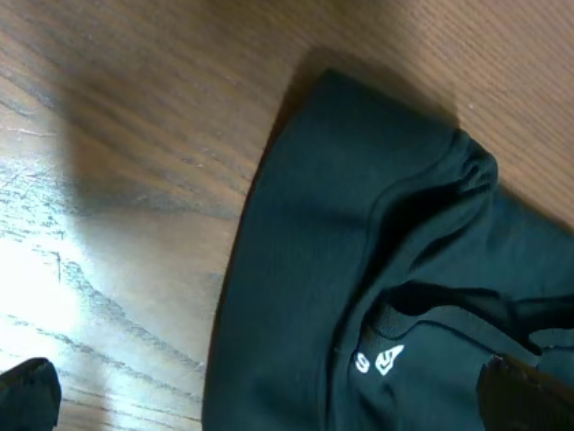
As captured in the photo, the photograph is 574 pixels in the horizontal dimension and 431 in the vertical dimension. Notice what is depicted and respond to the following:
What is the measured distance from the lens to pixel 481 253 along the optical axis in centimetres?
23.2

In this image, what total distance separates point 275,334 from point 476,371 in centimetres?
11.0

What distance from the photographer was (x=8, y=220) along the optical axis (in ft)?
0.542

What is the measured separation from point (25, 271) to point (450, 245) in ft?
0.621

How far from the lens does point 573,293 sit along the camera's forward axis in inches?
10.41

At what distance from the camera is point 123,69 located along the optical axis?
0.168 meters

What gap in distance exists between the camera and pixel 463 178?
0.701ft

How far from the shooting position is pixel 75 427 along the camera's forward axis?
0.192m

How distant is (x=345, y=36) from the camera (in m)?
0.196

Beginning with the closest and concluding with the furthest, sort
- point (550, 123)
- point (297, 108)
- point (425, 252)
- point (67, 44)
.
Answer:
point (67, 44) < point (297, 108) < point (425, 252) < point (550, 123)

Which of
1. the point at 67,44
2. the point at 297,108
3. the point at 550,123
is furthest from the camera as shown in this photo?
the point at 550,123

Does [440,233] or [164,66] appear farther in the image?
[440,233]

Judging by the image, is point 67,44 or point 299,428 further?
point 299,428

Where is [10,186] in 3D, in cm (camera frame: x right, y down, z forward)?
(-10.5, -1.1, 16.3)

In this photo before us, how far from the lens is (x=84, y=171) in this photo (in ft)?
0.561

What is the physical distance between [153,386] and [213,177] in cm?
10.0

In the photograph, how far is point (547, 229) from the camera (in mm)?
253

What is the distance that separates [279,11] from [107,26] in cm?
6.8

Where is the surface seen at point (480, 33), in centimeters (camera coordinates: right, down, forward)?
(9.4, -8.8, 21.9)

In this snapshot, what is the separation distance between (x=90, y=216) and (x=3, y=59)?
6.4 centimetres

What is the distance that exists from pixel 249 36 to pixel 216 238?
8.6cm

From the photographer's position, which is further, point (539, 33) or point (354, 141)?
point (539, 33)

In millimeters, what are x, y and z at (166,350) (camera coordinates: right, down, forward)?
(-55, 62, 199)
